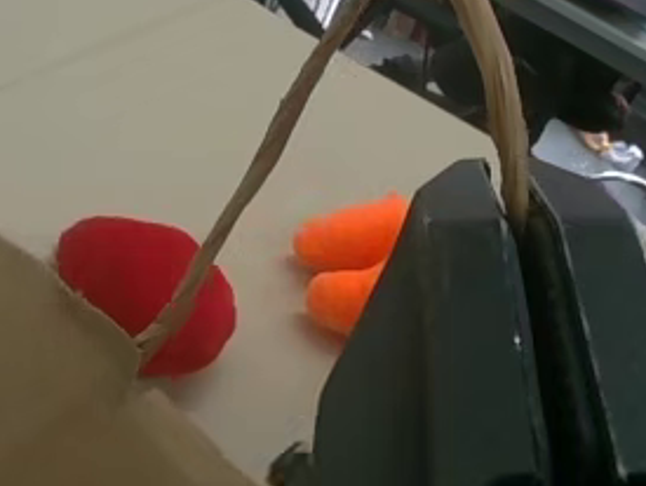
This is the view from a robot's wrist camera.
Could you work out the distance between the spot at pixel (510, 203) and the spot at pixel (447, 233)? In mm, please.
9 mm
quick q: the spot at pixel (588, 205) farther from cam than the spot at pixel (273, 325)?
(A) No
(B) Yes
A
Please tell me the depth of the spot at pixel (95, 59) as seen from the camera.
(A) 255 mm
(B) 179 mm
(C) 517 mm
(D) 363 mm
C
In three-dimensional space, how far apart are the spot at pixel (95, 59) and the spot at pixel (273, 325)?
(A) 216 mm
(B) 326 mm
A
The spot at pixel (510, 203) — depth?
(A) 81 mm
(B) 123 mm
A
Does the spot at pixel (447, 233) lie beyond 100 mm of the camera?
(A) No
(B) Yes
A
